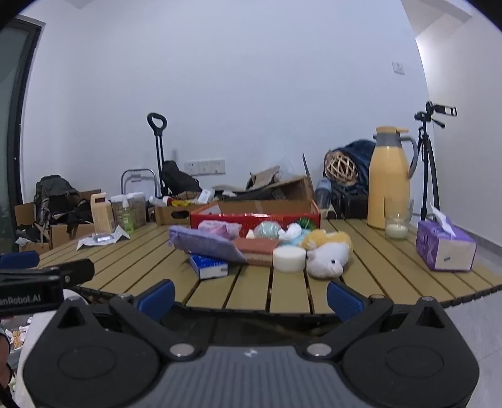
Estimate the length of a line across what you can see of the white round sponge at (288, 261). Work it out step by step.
True span ≈ 5.0 cm
Edge pixels: (288, 272), (289, 245)
Apparent span = √((289 - 288)² + (272 - 245)²) = 27 px
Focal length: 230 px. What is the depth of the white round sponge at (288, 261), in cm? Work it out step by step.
Depth = focal length × true span / apparent span = 230 × 5.0 / 27 = 42.6 cm
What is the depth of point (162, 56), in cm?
119.3
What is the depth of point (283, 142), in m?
1.27
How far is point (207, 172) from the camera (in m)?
1.37
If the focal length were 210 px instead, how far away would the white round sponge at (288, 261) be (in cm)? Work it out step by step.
Depth = focal length × true span / apparent span = 210 × 5.0 / 27 = 38.9 cm
